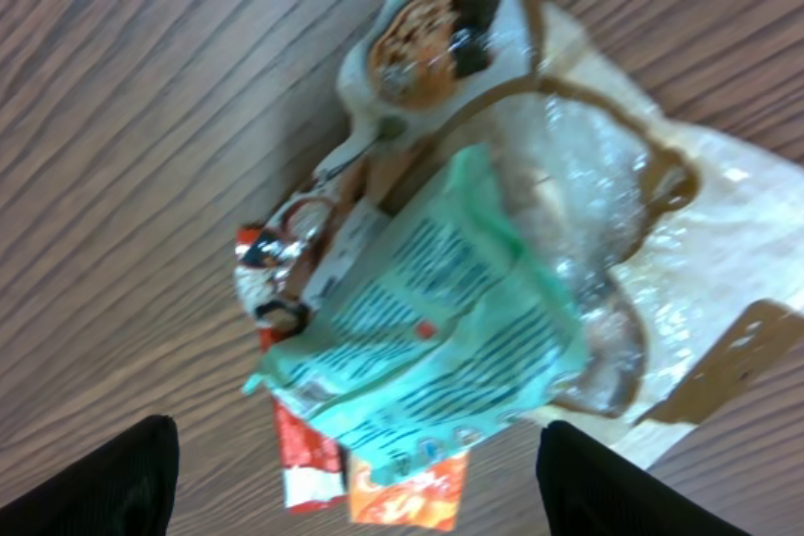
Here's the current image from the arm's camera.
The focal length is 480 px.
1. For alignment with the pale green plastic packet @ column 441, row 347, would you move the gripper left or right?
Right
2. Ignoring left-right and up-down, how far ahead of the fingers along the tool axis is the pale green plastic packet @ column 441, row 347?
54 millimetres
